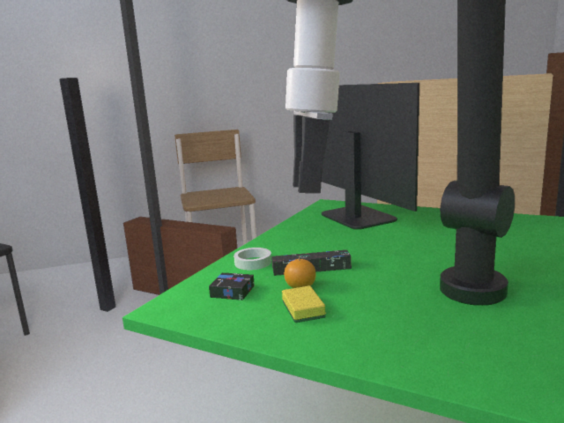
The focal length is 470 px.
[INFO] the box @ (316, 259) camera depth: 3.7 feet
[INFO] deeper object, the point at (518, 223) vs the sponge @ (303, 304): the point at (518, 223)
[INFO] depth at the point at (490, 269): 3.0 feet
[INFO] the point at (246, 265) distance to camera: 3.8 feet
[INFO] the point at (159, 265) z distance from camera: 8.4 feet
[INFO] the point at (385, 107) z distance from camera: 4.3 feet
